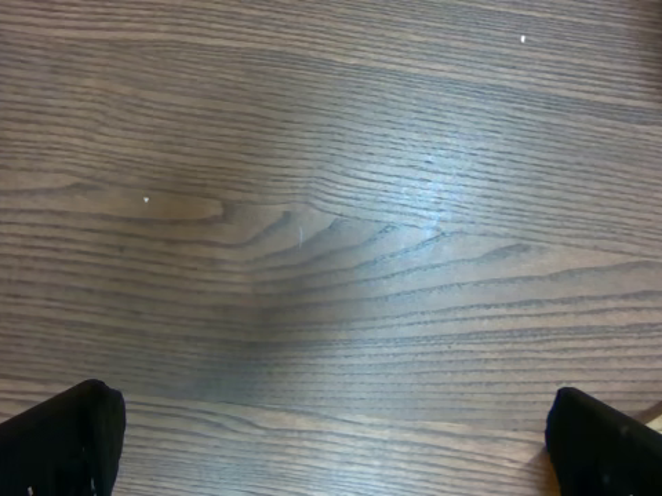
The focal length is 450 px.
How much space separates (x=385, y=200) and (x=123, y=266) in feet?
0.522

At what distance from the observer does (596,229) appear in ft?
0.899

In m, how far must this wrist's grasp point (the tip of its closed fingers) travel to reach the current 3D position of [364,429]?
0.201

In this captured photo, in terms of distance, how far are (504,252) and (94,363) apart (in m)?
0.256

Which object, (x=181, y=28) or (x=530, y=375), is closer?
(x=181, y=28)

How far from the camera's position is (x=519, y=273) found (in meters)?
0.274

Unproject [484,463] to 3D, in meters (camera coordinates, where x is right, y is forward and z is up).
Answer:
(0.099, 0.285, -0.138)

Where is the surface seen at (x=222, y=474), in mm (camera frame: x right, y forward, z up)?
(-67, 277, -141)

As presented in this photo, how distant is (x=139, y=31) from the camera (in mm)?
251

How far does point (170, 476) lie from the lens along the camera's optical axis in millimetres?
275

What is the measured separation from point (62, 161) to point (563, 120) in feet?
0.967

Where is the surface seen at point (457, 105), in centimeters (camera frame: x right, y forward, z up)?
(7.5, 26.4, 8.4)

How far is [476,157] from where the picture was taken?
267 millimetres

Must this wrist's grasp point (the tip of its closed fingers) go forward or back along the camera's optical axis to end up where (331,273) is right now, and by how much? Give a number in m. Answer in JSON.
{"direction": "forward", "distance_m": 0.173}

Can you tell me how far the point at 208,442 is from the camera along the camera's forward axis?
274mm

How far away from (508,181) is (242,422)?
8.60 inches

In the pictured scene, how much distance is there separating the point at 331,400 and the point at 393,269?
89 millimetres

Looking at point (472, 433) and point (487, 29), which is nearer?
point (487, 29)

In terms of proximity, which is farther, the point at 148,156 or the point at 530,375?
the point at 530,375

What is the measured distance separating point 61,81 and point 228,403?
0.689ft

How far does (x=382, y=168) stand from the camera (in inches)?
10.42

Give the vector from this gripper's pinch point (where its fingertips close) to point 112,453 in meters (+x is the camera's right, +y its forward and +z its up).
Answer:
(-0.046, 0.001, -0.011)

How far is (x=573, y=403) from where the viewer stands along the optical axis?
87 millimetres

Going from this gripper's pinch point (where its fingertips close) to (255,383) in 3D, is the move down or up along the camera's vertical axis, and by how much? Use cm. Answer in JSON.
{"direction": "down", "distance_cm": 4.9}

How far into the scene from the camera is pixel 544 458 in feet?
0.940
